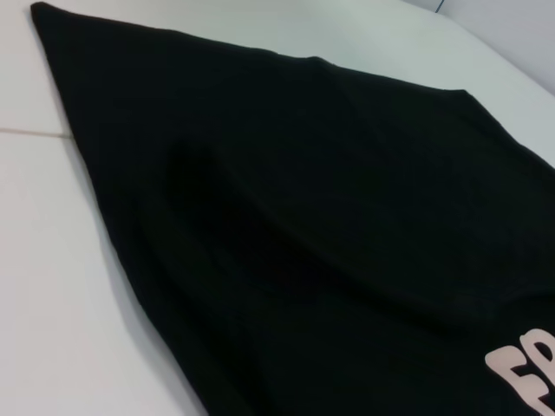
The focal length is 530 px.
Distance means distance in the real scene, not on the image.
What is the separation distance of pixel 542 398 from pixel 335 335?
0.398 ft

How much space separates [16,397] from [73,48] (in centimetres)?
26.7

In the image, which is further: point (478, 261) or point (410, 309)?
point (478, 261)

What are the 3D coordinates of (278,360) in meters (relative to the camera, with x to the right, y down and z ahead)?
(0.003, 0.063, 0.224)

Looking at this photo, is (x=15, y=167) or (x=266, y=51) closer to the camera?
(x=15, y=167)

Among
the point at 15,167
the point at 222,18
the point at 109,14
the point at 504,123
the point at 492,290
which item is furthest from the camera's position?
the point at 504,123

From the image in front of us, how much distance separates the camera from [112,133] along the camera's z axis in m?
0.31

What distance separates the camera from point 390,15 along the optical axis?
879 mm

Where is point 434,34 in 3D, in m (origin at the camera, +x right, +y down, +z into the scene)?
(0.275, -0.298, 0.899)

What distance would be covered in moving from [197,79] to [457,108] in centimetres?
34.2

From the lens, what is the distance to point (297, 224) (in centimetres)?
31.1

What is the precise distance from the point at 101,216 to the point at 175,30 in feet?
0.87

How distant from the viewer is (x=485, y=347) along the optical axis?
0.961 ft

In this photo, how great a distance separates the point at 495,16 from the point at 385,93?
598 mm

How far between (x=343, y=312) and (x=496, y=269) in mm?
156

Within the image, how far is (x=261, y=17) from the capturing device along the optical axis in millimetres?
598

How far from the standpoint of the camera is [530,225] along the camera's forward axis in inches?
17.69

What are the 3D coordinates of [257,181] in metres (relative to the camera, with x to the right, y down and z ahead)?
(-0.009, -0.018, 0.330)

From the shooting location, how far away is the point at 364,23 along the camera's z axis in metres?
0.77

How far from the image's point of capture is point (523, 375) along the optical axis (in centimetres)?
28.9

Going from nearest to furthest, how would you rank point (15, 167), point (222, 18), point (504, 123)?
point (15, 167), point (222, 18), point (504, 123)

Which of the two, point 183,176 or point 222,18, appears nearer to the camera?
point 183,176

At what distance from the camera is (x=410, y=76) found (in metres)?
0.66
